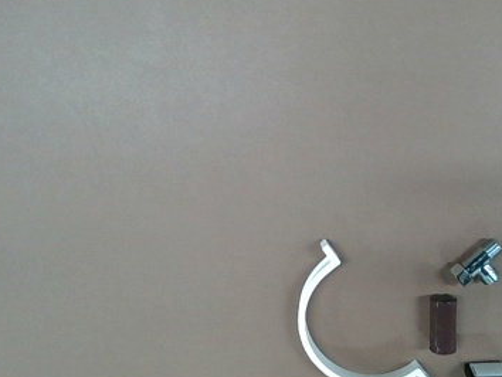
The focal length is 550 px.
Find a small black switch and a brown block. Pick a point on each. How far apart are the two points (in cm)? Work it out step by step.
Small black switch: at (489, 373), depth ≈ 60.4 cm
Brown block: at (441, 323), depth ≈ 59.4 cm
Difference across the image ≈ 7.9 cm
Depth difference = 60.4 - 59.4 = 1.0 cm
Total distance = √(difference across the image² + depth difference²) = √(7.9² + 1.0²) = 8.0 cm
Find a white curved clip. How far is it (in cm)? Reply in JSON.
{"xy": [309, 340], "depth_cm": 60.3}
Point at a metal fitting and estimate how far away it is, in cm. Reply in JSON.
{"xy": [482, 264], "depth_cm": 59.1}
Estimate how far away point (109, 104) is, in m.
0.571
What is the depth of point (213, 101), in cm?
57.3
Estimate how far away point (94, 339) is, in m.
0.613
